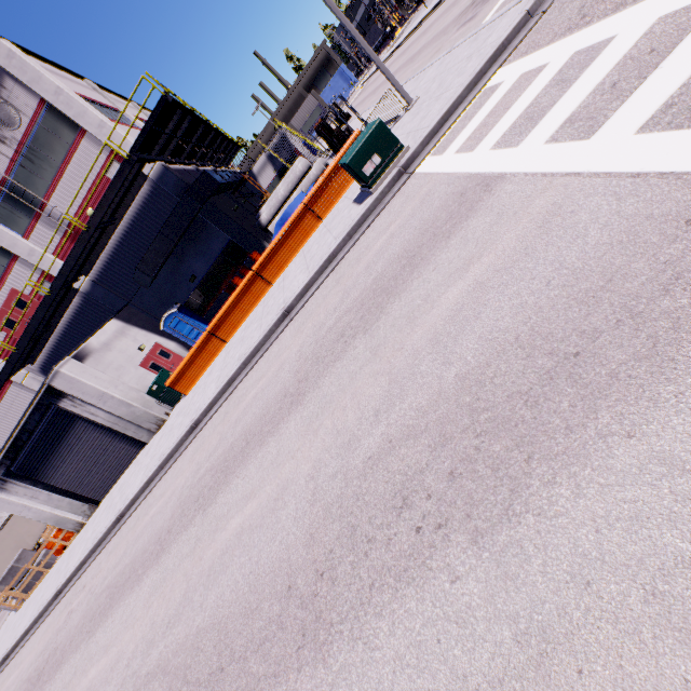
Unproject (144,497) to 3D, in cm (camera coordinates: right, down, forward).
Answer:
(-693, 522, 1190)

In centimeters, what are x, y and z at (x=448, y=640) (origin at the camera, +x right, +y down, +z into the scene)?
(70, 199, 233)

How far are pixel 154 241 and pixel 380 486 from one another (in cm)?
2005

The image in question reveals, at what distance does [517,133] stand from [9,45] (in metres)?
22.8

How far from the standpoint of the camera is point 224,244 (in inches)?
822

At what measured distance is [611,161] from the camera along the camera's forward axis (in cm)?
363

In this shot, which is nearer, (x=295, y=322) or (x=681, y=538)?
(x=681, y=538)

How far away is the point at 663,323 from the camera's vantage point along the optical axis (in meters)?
2.39

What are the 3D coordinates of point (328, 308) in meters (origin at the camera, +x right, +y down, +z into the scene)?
(-0.39, -0.87, 8.05)

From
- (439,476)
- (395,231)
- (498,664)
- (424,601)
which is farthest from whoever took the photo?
(395,231)

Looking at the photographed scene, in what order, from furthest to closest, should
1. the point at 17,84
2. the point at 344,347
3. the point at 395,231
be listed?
the point at 17,84 → the point at 395,231 → the point at 344,347

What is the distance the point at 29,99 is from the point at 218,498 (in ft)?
71.4

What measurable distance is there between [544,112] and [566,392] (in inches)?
194

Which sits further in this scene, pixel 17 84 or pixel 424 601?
pixel 17 84

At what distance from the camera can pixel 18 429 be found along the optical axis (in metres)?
15.4

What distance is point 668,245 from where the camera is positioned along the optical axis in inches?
105

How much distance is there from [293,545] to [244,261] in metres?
19.8

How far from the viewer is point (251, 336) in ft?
39.0

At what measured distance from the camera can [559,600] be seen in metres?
2.01

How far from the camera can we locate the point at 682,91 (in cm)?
341

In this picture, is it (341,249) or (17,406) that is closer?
(341,249)

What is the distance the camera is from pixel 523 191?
457 centimetres

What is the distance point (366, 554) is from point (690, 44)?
6252 millimetres
